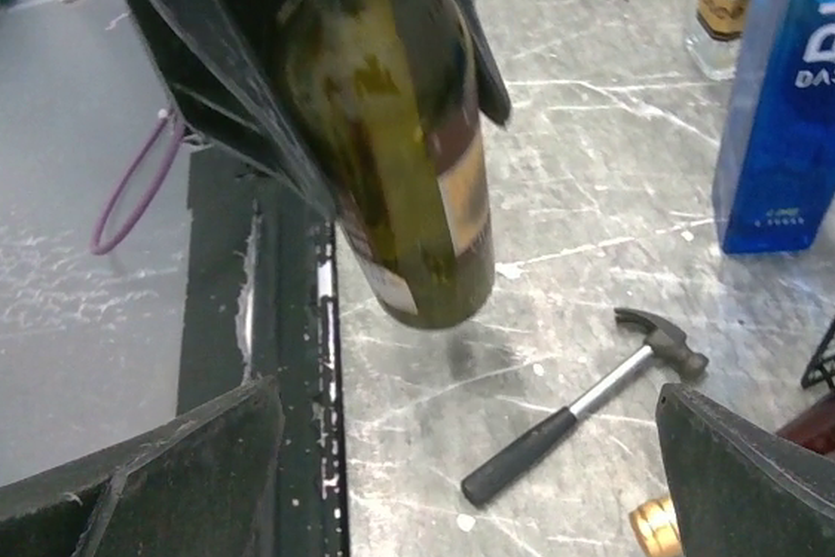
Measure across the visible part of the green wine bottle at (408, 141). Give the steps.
Physical size ≈ 6.3 cm
Opposite edges: (314, 151), (480, 135)
Apparent size = √((480 - 314)² + (151 - 135)²) = 167 px
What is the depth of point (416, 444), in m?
0.41
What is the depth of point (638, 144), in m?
0.50
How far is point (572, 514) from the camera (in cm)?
37.7
